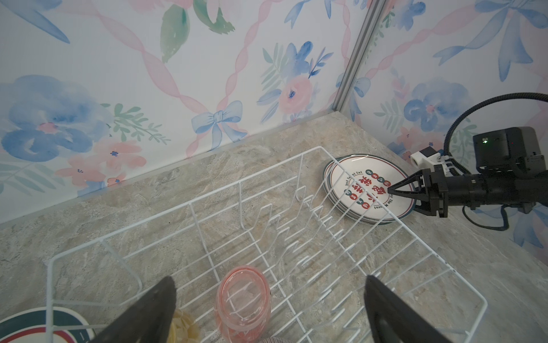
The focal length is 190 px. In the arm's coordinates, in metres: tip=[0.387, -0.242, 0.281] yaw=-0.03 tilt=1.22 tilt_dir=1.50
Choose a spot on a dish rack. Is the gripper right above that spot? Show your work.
Dish rack: at (267, 223)
Spot straight below the gripper: (252, 331)
Offset right in the picture ~ 0.026 m
Offset up in the picture ~ 0.184 m
Picture right, in the arm's axes = (cos(yaw), sin(yaw)) = (cos(-0.03), sin(-0.03)) = (1.000, -0.030)
Picture up, in the arm's axes = (-sin(yaw), cos(yaw)) = (0.030, 1.000)
Move = offset right * picture right + offset up * picture up = 0.026 * (1.000, -0.030) + 0.184 * (0.030, 1.000) = (0.032, 0.183) m
Target = tip + move = (0.387, -0.242) + (0.032, 0.183) = (0.419, -0.059) m
Length of the move = sqrt(0.032**2 + 0.183**2) = 0.186 m
Lined up (within 0.02 m)? 0.186 >= 0.02, so no
